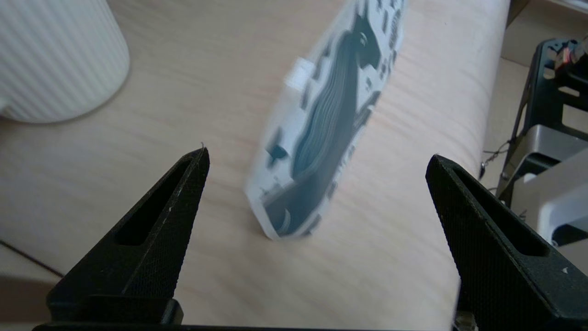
From the viewpoint of this photo, the point at (374, 293) is 16.1 centimetres away.
Out of the point at (357, 225) and the point at (346, 97), the one further from the camera is the point at (357, 225).
The estimated depth of the point at (30, 205) from the camera is 16.5 centimetres.
